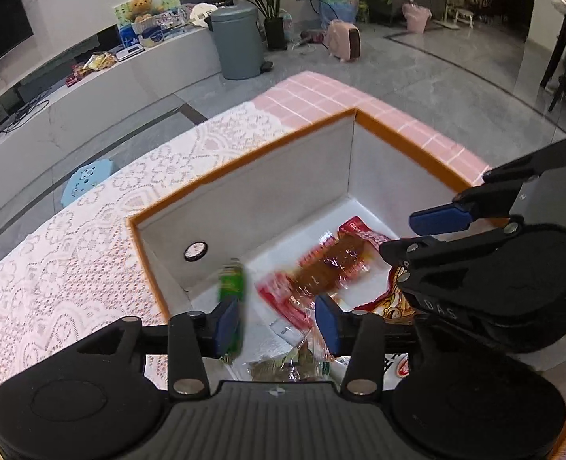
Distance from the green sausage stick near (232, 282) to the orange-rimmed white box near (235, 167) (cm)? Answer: 10.2
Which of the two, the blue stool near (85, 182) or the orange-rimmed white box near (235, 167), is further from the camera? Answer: blue stool
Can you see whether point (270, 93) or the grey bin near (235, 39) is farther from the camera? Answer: grey bin near (235, 39)
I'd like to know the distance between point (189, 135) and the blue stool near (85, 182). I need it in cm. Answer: 61.8
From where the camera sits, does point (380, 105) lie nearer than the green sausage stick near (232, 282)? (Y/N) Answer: N
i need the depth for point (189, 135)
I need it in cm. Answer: 42.5
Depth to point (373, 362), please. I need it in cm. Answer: 6.9
